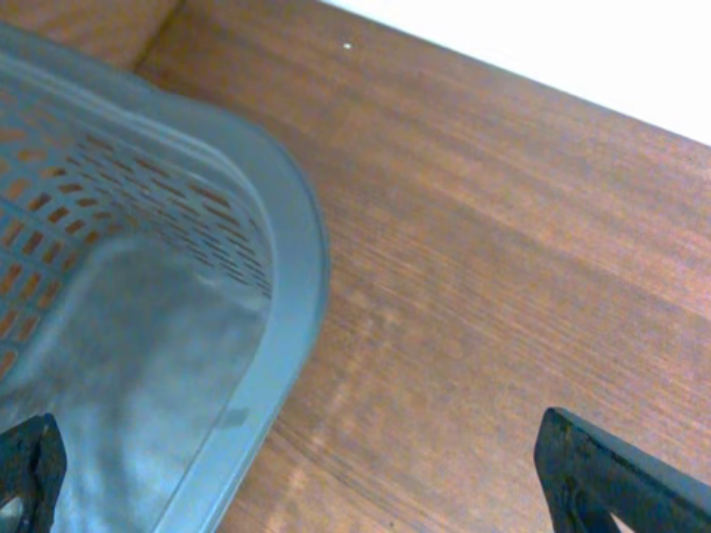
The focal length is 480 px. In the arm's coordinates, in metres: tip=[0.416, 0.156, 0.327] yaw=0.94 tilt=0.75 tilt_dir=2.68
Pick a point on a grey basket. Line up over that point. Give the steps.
Grey basket: pixel (14, 154)
Where the gripper would land: (363, 415)
Gap right in the image ≈ -0.239 m
Gap up in the image ≈ 0.180 m
Image right, in the arm's axes = (cos(yaw), sin(yaw)) = (cos(0.94), sin(0.94)) = (0.590, 0.808)
Image up, in the arm's axes = (-sin(yaw), cos(yaw)) = (-0.808, 0.590)
Move = gap right × image right + gap up × image up = -0.239 × (0.590, 0.808) + 0.180 × (-0.808, 0.590) = (-0.286, -0.087) m
Target = tip + move = (0.416, 0.156) + (-0.286, -0.087) = (0.130, 0.069) m
Length of the move = √((-0.286)² + (-0.087)²) = 0.299 m
Lined up before the move (within 0.02 m)? 0.299 ≥ 0.02, so no
